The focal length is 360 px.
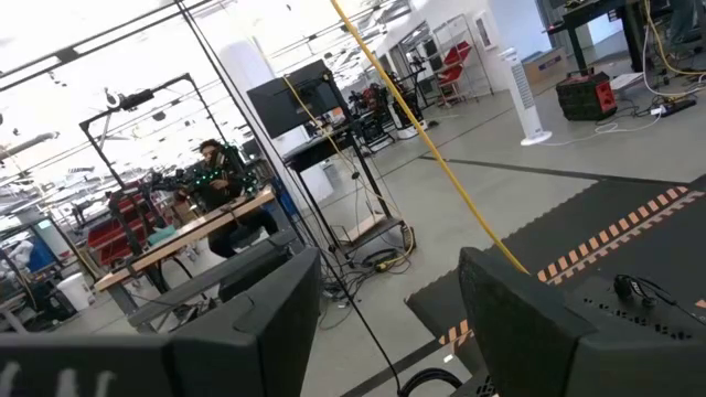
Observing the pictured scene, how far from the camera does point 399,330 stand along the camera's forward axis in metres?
1.786

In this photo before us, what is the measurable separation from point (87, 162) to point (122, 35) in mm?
1318

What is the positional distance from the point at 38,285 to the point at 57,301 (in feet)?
1.095

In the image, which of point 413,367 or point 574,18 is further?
point 574,18

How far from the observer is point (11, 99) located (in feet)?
10.716

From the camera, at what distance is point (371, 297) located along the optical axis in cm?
219.6

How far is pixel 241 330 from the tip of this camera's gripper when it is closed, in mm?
58

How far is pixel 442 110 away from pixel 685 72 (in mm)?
3605

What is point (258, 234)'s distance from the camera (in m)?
2.712

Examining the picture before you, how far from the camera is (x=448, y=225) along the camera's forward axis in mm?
2600

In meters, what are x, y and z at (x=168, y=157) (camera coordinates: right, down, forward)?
(-1.622, -0.391, 3.090)

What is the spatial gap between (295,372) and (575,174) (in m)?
2.764

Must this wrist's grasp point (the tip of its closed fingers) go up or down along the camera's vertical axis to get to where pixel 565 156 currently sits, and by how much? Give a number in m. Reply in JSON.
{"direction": "up", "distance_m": 0.373}

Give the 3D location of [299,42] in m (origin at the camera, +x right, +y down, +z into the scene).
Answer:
(-0.653, -1.898, 4.226)

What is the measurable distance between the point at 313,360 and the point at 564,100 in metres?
3.234

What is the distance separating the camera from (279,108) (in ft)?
8.101

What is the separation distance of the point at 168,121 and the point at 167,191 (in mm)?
1057

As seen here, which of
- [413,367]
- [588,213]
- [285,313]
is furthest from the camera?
[588,213]

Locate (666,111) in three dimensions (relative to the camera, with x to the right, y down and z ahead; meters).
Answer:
(2.255, -0.650, 2.549)

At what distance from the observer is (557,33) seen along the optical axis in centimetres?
350.2

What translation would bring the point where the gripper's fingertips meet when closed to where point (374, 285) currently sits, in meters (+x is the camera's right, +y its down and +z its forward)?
(0.120, 0.522, 2.213)

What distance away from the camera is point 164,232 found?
212.8cm

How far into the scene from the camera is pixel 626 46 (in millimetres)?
3681

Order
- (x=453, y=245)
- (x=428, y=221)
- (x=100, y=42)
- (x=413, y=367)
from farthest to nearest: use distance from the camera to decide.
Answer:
(x=100, y=42) → (x=428, y=221) → (x=453, y=245) → (x=413, y=367)

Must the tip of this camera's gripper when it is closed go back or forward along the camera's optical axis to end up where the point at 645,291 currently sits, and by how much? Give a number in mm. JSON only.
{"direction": "forward", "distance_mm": 400}

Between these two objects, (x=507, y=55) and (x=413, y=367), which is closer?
(x=413, y=367)

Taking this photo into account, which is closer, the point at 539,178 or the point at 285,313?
the point at 285,313
